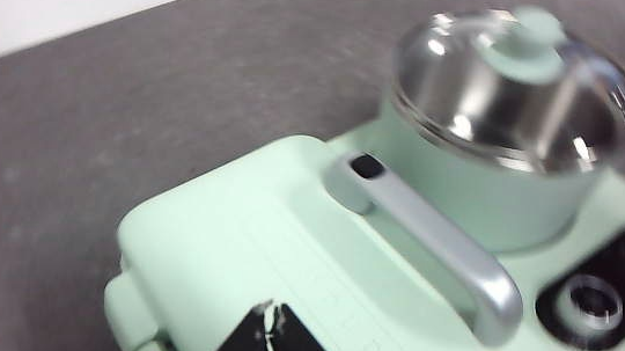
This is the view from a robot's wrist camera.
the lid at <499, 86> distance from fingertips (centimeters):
28.3
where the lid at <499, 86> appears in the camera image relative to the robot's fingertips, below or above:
above
